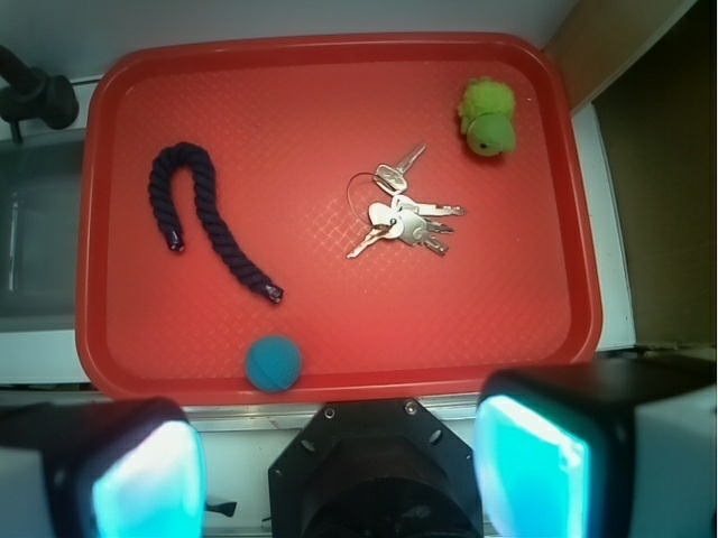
Question: What's the camera depth reading for the spot at pixel (292, 382) (millimeters)?
Answer: 282

Question: Along the viewing direction, how far away is the point near (337, 387) (millimeters)?
Answer: 289

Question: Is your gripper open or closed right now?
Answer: It looks open

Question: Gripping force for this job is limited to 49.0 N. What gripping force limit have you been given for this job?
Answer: 49.0 N

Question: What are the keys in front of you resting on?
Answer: A red plastic tray

Question: In this photo, does the spot at pixel (217, 465) lie less than 570 millimetres from the point the shot was taken from?
Answer: yes

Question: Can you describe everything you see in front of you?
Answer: I see a tray holding a dark twisted rope, a bunch of silver keys on a ring, a blue-green ball and a small green fuzzy toy. Parts of my gripper show at the bottom of the view, with bright cyan glowing areas on both sides. Around the tray there are pale surfaces, a grey bin-like area on the left and a brown panel on the right.

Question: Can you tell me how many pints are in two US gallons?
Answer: 16 pints

Question: Tell me the distance from the viewpoint to the spot at pixel (423, 205). Answer in millimeters.
Answer: 321

